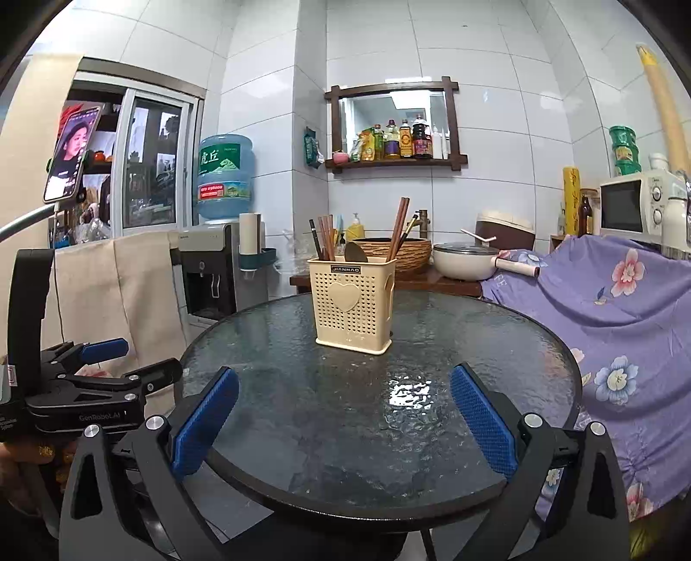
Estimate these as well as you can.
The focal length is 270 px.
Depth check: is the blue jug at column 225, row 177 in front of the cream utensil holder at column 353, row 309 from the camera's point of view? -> nope
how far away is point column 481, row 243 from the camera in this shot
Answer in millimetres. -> 986 millimetres
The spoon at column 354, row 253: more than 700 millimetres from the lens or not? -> nope
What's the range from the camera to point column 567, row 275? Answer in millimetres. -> 735 millimetres
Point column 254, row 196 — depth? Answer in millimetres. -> 1177 millimetres
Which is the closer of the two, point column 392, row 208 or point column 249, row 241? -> point column 249, row 241
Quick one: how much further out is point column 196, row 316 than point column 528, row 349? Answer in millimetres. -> 694 millimetres
